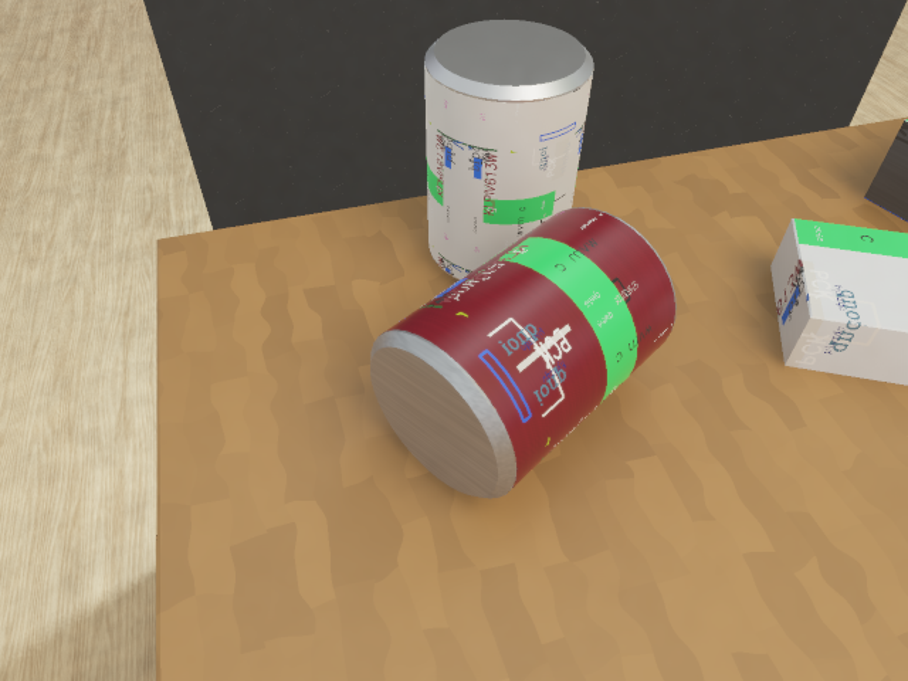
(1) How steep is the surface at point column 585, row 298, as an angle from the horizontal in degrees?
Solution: Around 29 deg
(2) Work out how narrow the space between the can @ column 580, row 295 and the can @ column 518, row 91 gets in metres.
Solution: Around 0.010 m
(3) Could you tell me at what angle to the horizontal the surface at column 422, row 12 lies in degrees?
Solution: Around 90 deg
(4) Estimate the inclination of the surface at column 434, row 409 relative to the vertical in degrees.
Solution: Around 0 deg
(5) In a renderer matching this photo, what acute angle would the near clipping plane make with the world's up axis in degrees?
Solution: Around 47 deg
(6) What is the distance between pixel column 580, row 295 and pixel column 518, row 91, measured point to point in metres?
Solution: Around 0.090 m
